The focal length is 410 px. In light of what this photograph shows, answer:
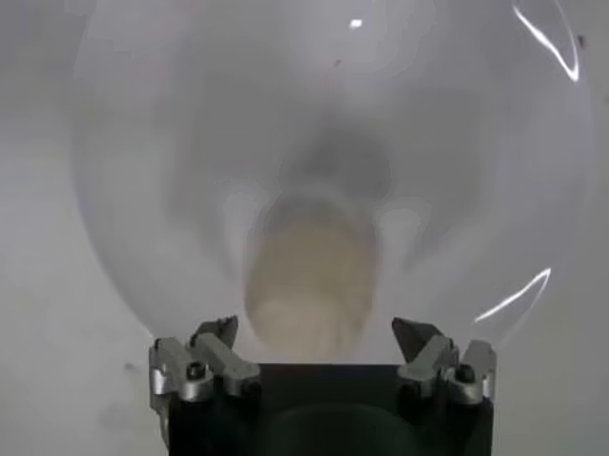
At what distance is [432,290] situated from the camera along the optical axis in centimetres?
28.3

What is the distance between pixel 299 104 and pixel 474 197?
13.5 cm

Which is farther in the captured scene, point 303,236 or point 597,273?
point 597,273

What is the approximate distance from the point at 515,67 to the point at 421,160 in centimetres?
8.5

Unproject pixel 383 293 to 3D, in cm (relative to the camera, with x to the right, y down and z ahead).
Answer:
(5.4, 4.4, 27.8)

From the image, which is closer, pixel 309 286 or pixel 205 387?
pixel 205 387

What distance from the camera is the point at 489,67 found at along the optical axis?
268 mm

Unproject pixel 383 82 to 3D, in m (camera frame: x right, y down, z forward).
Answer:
(0.051, -0.094, 0.264)

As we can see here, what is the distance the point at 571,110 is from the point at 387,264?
160 millimetres

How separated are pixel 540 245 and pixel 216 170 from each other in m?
0.23

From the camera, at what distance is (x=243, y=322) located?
0.27 metres

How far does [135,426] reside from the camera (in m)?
0.27

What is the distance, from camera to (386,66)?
26.3 cm

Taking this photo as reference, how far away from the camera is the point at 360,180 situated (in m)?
0.27

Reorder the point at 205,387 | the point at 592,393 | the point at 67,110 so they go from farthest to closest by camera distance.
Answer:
the point at 592,393, the point at 67,110, the point at 205,387

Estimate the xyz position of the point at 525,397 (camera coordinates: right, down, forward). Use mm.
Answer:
(165, 127, 304)

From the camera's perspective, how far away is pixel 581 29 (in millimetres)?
285

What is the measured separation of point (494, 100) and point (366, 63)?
90 mm

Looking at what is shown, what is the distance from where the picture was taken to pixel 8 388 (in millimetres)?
253

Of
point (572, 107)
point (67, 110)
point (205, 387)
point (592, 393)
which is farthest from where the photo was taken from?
point (592, 393)

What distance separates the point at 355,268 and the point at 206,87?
0.490ft

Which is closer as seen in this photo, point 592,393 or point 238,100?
point 238,100

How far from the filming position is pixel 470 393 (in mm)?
145
